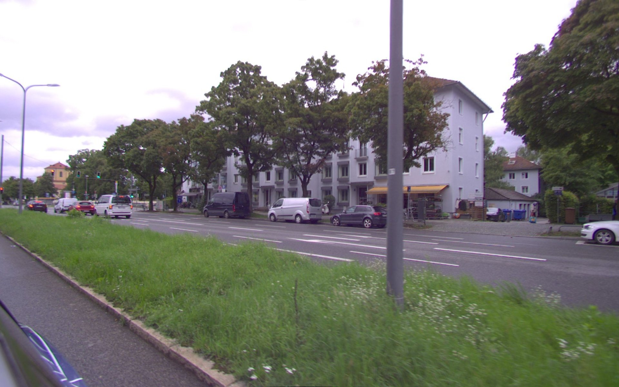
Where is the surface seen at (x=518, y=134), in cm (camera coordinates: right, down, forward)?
(1408, -368, 2115)

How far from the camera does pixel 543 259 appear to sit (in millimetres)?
8607

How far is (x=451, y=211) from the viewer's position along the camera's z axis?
28462 millimetres

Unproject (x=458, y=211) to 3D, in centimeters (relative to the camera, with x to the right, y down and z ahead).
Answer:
(1374, 165, 2864)

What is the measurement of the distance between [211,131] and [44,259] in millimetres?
24757

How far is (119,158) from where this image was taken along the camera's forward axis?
46.3 meters

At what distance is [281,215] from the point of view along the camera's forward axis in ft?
83.9

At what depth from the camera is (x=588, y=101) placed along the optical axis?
1258 cm

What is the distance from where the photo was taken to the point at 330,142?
26.9 m

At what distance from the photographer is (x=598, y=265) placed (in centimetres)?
776

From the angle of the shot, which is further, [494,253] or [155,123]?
[155,123]

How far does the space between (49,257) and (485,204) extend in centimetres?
2866

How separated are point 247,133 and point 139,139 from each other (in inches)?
809

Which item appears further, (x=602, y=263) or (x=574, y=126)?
(x=574, y=126)

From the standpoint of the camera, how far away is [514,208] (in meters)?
42.6

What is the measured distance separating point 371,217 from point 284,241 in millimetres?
9777

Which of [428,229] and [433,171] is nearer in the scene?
[428,229]

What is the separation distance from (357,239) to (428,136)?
40.3 feet

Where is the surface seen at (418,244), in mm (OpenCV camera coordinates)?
(4187, 1853, 11810)

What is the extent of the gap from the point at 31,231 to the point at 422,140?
72.1ft

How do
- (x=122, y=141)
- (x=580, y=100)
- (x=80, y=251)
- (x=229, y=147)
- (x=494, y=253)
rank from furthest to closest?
(x=122, y=141)
(x=229, y=147)
(x=580, y=100)
(x=494, y=253)
(x=80, y=251)

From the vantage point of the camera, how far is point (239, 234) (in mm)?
14345

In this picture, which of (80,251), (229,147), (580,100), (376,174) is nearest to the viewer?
(80,251)
